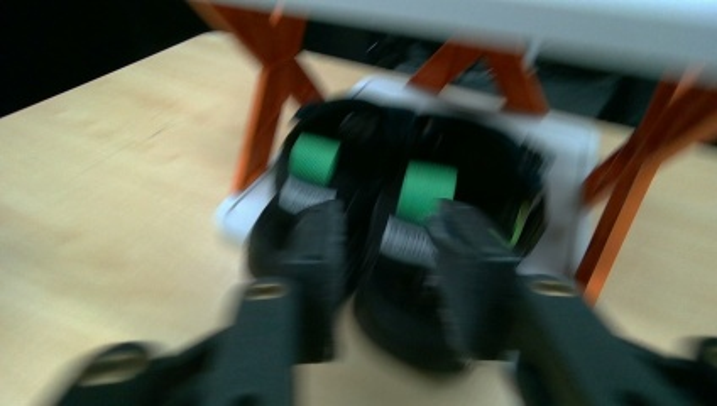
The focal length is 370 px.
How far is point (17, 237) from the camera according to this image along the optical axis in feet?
0.842

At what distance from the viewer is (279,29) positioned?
0.238 meters

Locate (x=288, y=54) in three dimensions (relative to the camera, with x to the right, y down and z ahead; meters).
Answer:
(-0.049, -0.105, 0.259)

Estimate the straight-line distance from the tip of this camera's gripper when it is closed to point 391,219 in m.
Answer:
0.083

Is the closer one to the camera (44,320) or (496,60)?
(44,320)

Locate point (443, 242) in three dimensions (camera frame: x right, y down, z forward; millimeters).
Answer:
(21, 9, 89)

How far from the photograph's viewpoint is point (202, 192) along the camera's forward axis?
0.293m

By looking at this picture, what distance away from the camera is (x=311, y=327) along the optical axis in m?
0.077

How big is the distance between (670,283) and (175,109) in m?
0.450

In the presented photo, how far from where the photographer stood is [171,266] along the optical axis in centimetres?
24.1

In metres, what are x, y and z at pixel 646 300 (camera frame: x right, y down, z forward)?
(0.183, 0.061, 0.230)

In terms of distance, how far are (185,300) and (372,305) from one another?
0.120 meters

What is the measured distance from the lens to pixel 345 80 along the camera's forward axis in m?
0.434

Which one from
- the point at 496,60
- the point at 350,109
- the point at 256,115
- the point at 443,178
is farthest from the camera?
the point at 496,60

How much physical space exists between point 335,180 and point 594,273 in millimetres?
146

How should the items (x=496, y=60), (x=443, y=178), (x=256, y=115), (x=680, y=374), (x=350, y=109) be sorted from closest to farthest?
1. (x=680, y=374)
2. (x=443, y=178)
3. (x=350, y=109)
4. (x=256, y=115)
5. (x=496, y=60)

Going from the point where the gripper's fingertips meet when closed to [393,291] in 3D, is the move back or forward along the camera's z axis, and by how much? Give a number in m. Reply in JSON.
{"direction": "forward", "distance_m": 0.073}

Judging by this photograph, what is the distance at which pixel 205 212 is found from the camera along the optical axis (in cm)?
27.7

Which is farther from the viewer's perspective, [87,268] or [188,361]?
[87,268]

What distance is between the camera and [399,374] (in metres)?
0.194

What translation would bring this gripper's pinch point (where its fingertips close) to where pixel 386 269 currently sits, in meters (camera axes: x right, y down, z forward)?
(0.006, 0.025, 0.076)

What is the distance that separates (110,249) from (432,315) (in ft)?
0.719

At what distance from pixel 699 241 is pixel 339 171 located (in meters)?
0.271

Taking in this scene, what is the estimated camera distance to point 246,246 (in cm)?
24.3

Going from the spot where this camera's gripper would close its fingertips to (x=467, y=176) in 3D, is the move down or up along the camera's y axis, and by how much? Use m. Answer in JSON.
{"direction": "up", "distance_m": 0.023}

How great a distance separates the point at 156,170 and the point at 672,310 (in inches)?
15.29

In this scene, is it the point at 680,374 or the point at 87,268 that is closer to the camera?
the point at 680,374
